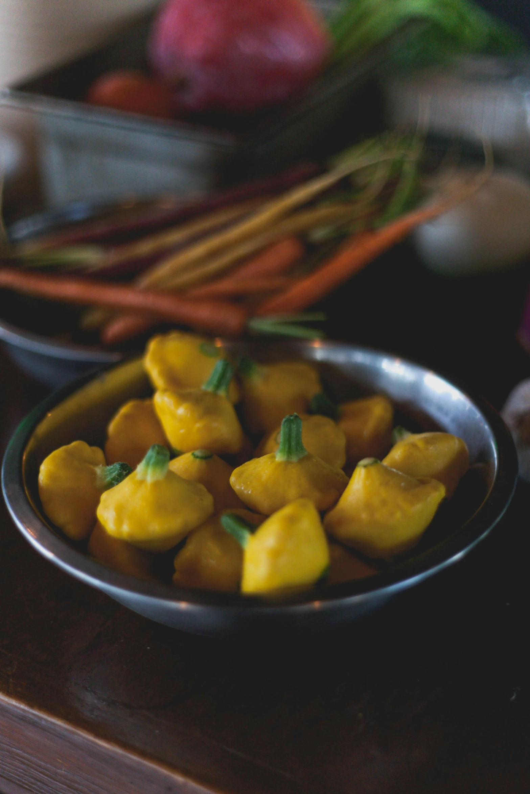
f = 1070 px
Input: From the spot at pixel <96, 635>, how far is the green squash stem seen at <291, 440>?
(A) 3 in
(B) 1 in
(C) 2 in
(D) 5 in
Output: D
Input: Using depth, how far is the spot at pixel <456, 653> from the yellow patty pan squash seen at <287, 475>?
(A) 2 in
(B) 3 in
(C) 1 in
(D) 4 in
Output: D
Input: How far is the spot at pixel <352, 503> from the spot at pixel <453, 600>?
(A) 3 in
(B) 1 in
(C) 2 in
(D) 8 in
Output: A
Input: How far is the yellow patty pan squash seen at <287, 475> from me, looking through this camera?
(A) 32 in
(B) 18 in
Output: B
Input: Find the distance between the green squash stem seen at <291, 440> and the camera.
(A) 32 in
(B) 18 in
(C) 59 in
(D) 108 in
Output: B
Input: If I'm looking through this camera, how far away is the spot at pixel <352, 503>?
(A) 17 in
(B) 24 in
Output: A
